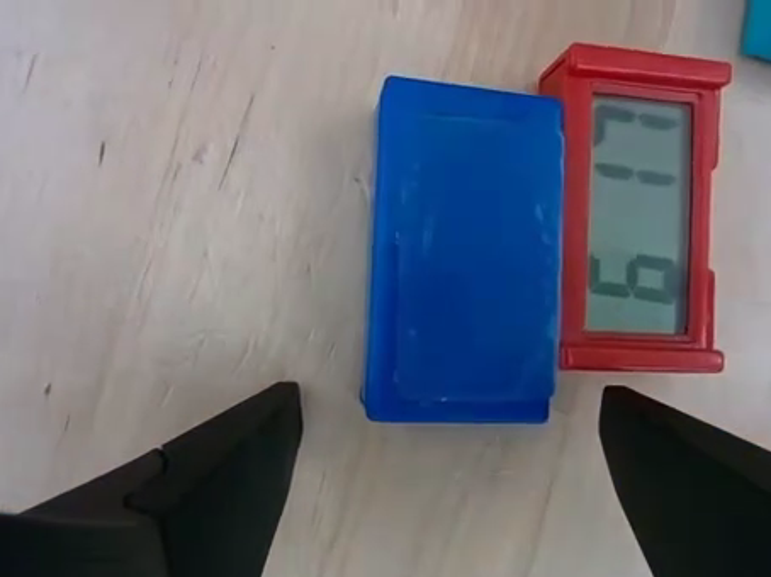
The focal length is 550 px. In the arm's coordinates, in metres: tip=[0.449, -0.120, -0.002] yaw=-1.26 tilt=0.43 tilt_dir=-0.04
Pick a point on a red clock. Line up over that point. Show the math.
Red clock: pixel (637, 95)
Going straight down, the gripper lands at: (446, 406)
Error right in the image ≈ 0.035 m
Error up in the image ≈ 0.060 m
Image right, in the arm's axes = (cos(yaw), sin(yaw)) = (cos(-1.26), sin(-1.26)) = (0.306, -0.952)
Image up, in the arm's axes = (-sin(yaw), cos(yaw)) = (0.952, 0.306)
Move = error right × image right + error up × image up = 0.035 × (0.306, -0.952) + 0.060 × (0.952, 0.306) = (0.068, -0.015) m
New position = tip + move = (0.449, -0.120) + (0.068, -0.015) = (0.517, -0.135) m
Length of the move = √(0.068² + (-0.015)²) = 0.070 m
Lined up before moving (within 0.02 m)? 0.070 ≥ 0.02, so no
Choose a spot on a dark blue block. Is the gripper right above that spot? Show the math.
Dark blue block: pixel (464, 299)
Going straight down, the gripper lands at: (446, 406)
Error right in the image ≈ -0.001 m
Error up in the image ≈ 0.020 m
Image right, in the arm's axes = (cos(yaw), sin(yaw)) = (cos(-1.26), sin(-1.26)) = (0.306, -0.952)
Image up, in the arm's axes = (-sin(yaw), cos(yaw)) = (0.952, 0.306)
Move = error right × image right + error up × image up = -0.001 × (0.306, -0.952) + 0.020 × (0.952, 0.306) = (0.019, 0.007) m
New position = tip + move = (0.449, -0.120) + (0.019, 0.007) = (0.468, -0.113) m
Length of the move = √(0.019² + 0.007²) = 0.02025 m
Lined up (within 0.02 m)? 0.02025 ≥ 0.02, so no
